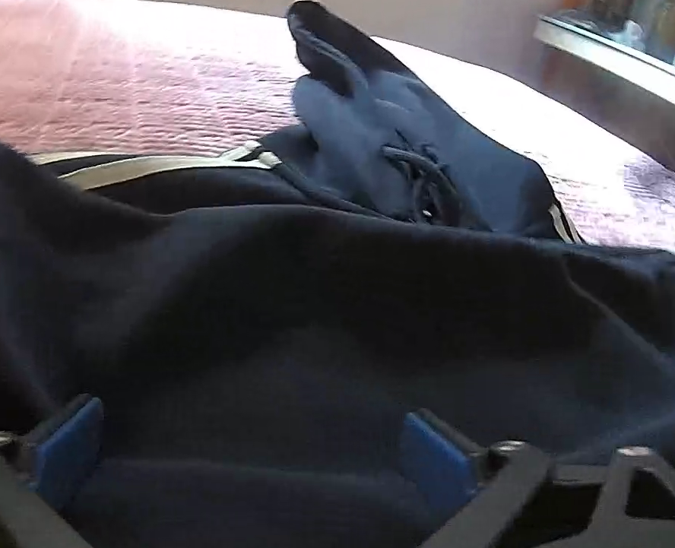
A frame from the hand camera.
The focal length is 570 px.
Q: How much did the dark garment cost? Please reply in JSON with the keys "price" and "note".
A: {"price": null, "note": "The photo doesn't show what the garment cost, so I can't tell."}
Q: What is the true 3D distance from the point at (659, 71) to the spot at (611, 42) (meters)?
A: They're about 0.25 meters apart.
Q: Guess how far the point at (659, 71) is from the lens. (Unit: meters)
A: 1.51 meters, roughly.
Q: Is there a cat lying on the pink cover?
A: No, there is no cat in view on the pink cover.
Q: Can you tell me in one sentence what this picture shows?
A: A gripper with two blue-padded fingers is over a dark garment with pale stripes and a drawstring-like cord, lying on a pink textured cover.
